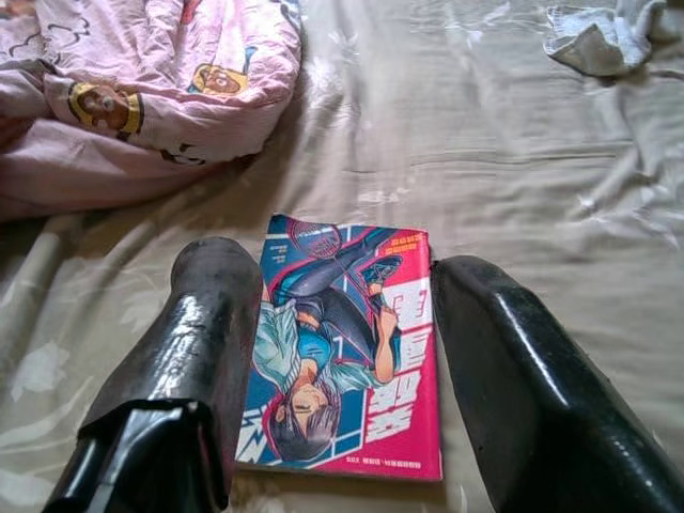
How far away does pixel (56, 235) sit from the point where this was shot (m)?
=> 0.397 metres
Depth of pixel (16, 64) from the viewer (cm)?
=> 38.8 centimetres
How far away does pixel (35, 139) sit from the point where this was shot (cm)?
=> 38.4 centimetres
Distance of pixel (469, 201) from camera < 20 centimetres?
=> No
